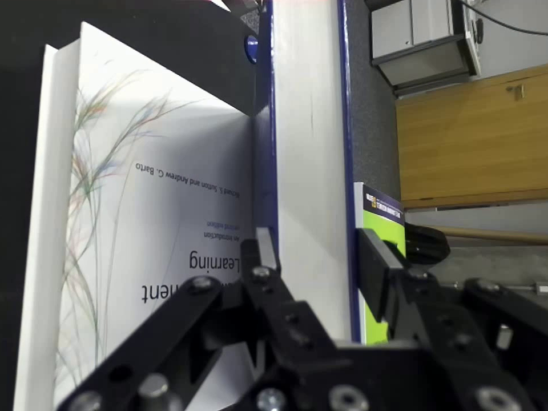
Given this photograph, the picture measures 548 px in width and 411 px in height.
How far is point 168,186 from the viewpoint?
256 mm

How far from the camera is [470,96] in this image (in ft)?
12.005

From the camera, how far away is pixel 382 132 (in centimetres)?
353.1

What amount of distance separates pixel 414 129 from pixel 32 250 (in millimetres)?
4001

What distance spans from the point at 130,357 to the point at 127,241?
5.83 inches

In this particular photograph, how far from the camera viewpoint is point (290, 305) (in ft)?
0.333

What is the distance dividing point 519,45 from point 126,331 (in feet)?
13.859

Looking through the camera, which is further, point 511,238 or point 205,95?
point 511,238

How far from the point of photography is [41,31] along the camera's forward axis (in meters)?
0.229

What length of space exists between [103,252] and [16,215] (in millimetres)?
54

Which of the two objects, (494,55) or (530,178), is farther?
(494,55)

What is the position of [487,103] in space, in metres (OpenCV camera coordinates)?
(1.839, -0.888, 3.568)

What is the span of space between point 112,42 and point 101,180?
0.277ft

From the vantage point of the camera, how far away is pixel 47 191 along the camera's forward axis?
208 mm

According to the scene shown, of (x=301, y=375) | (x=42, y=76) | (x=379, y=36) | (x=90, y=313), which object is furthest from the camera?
(x=379, y=36)

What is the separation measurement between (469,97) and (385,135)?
2.640 ft

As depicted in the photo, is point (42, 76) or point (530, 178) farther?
point (530, 178)

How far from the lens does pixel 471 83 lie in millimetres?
3669

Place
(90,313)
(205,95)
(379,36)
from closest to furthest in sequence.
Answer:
(90,313)
(205,95)
(379,36)

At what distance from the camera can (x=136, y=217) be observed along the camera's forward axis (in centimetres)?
23.0

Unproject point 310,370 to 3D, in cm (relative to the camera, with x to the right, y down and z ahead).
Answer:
(0.7, 3.3, 7.8)

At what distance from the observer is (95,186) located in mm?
209

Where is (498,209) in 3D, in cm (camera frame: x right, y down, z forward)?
(184.0, 3.1, 340.6)
